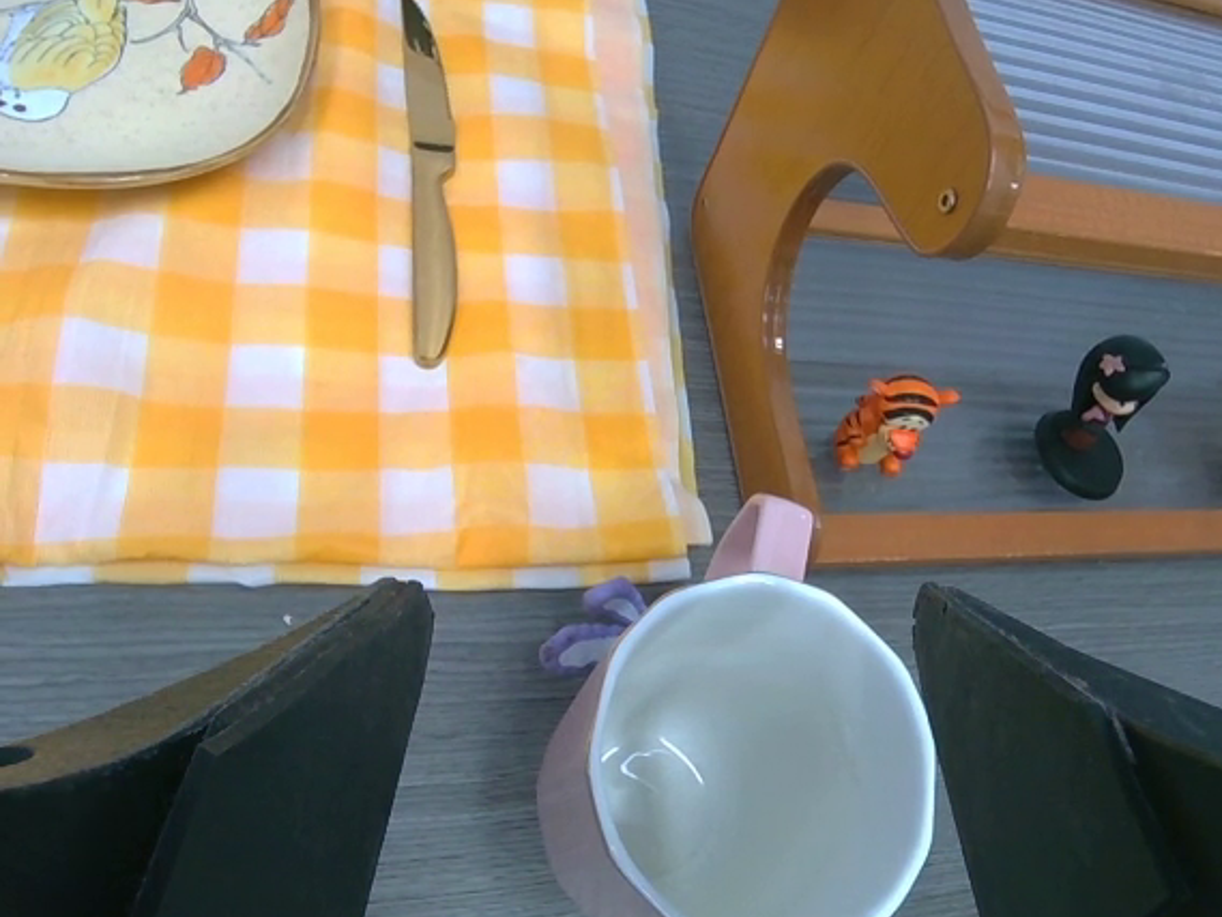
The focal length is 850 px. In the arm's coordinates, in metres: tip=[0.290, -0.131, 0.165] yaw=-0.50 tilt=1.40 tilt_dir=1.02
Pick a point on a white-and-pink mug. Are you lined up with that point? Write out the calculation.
White-and-pink mug: at (737, 776)
Where the gripper would land if lowered straight down: (615, 673)
Gap right in the picture ~ 0.061 m
Gap up in the picture ~ -0.001 m
Picture right, in the arm's axes = (cos(yaw), sin(yaw)) = (cos(-0.50), sin(-0.50)) = (0.878, -0.479)
Picture up, in the arm's axes = (-sin(yaw), cos(yaw)) = (0.479, 0.878)
Move = gap right * picture right + gap up * picture up = 0.061 * (0.878, -0.479) + (-0.001) * (0.479, 0.878) = (0.053, -0.030) m
Target = tip + move = (0.290, -0.131) + (0.053, -0.030) = (0.343, -0.161) m
Length of the move = sqrt(0.053**2 + (-0.030)**2) = 0.061 m
Lined up (within 0.02 m)? 0.061 >= 0.02, so no
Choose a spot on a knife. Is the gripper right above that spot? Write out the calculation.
Knife: at (426, 91)
Where the gripper would land if lowered straight down: (615, 673)
Gap right in the picture ~ -0.079 m
Gap up in the picture ~ 0.290 m
Picture right, in the arm's axes = (cos(yaw), sin(yaw)) = (cos(-0.50), sin(-0.50)) = (0.878, -0.479)
Picture up, in the arm's axes = (-sin(yaw), cos(yaw)) = (0.479, 0.878)
Move = gap right * picture right + gap up * picture up = -0.079 * (0.878, -0.479) + 0.290 * (0.479, 0.878) = (0.070, 0.292) m
Target = tip + move = (0.290, -0.131) + (0.070, 0.292) = (0.360, 0.161) m
Length of the move = sqrt(0.070**2 + 0.292**2) = 0.300 m
Lined up (within 0.02 m)? 0.300 >= 0.02, so no
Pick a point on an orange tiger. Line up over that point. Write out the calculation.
Orange tiger: at (881, 432)
Where the gripper would land if lowered straight down: (615, 673)
Gap right in the picture ~ 0.108 m
Gap up in the picture ~ 0.119 m
Picture right, in the arm's axes = (cos(yaw), sin(yaw)) = (cos(-0.50), sin(-0.50)) = (0.878, -0.479)
Picture up, in the arm's axes = (-sin(yaw), cos(yaw)) = (0.479, 0.878)
Move = gap right * picture right + gap up * picture up = 0.108 * (0.878, -0.479) + 0.119 * (0.479, 0.878) = (0.152, 0.053) m
Target = tip + move = (0.290, -0.131) + (0.152, 0.053) = (0.442, -0.078) m
Length of the move = sqrt(0.152**2 + 0.053**2) = 0.161 m
Lined up before the move (within 0.02 m)? 0.161 >= 0.02, so no
